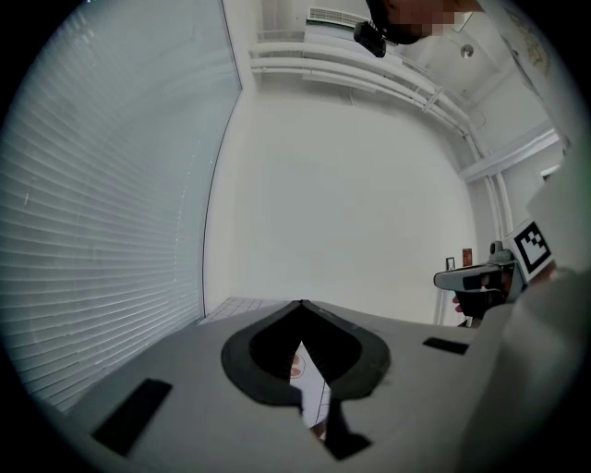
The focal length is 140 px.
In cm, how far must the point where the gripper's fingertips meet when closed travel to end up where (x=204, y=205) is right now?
72.2

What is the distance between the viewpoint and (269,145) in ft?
3.228

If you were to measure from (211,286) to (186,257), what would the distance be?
0.218 meters

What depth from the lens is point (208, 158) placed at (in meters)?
0.599

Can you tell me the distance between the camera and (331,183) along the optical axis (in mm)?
970

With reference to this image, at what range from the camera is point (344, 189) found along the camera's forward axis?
3.177ft

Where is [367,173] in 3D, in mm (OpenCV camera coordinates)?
(564, -496, 991)

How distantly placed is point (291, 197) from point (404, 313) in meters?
1.284

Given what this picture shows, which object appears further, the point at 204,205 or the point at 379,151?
the point at 379,151

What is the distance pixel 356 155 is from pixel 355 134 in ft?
0.824

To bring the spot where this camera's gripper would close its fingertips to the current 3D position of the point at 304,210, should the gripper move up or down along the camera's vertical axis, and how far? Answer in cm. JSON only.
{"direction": "up", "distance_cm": 22.4}

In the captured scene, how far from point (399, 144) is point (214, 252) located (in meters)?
1.804

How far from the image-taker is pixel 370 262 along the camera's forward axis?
36.26 inches

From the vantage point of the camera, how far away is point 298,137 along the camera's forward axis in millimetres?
1008

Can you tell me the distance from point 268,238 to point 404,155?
4.825ft

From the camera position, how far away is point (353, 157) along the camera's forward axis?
100.4 centimetres

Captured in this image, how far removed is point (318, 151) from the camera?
0.999 meters

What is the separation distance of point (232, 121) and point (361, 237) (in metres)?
1.212

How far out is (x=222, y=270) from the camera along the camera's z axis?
0.768 meters

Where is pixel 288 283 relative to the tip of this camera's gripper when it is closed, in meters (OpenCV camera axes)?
(-0.065, 0.261, 0.772)

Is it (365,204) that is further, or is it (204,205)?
(365,204)

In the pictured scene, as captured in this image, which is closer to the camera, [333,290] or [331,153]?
[333,290]

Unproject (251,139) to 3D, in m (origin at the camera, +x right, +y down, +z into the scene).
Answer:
(-0.373, -0.779, 0.979)

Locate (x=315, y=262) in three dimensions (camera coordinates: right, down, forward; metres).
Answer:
(0.119, 0.183, 0.905)

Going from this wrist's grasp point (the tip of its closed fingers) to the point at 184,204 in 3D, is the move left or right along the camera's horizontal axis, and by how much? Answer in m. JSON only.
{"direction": "left", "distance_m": 0.474}

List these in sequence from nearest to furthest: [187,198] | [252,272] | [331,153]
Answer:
[187,198] → [252,272] → [331,153]

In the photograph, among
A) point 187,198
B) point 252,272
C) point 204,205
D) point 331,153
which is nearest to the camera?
point 187,198
